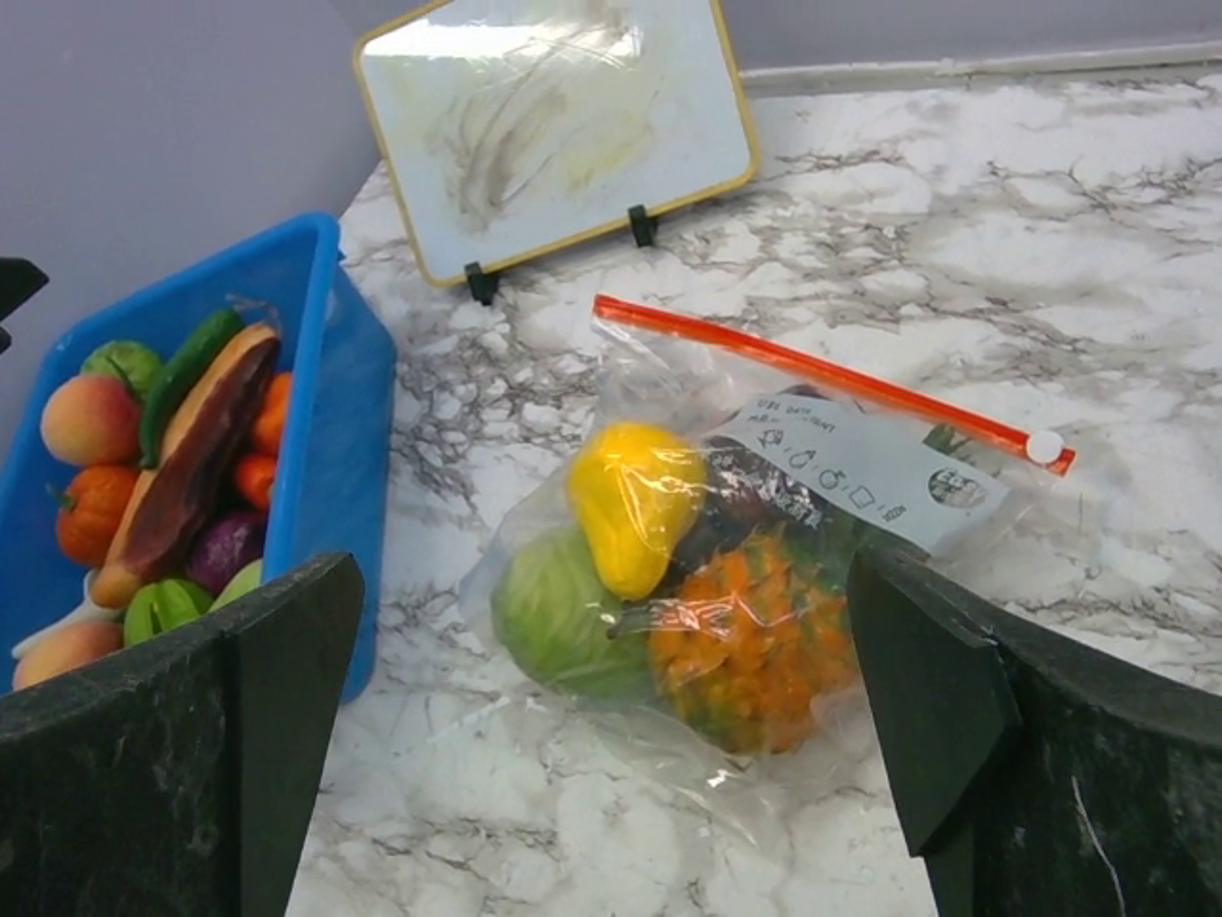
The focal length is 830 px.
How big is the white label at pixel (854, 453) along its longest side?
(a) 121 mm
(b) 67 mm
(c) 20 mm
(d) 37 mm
a
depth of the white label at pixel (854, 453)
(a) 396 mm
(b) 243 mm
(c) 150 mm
a
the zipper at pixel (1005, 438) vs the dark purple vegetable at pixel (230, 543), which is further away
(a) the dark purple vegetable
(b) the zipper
a
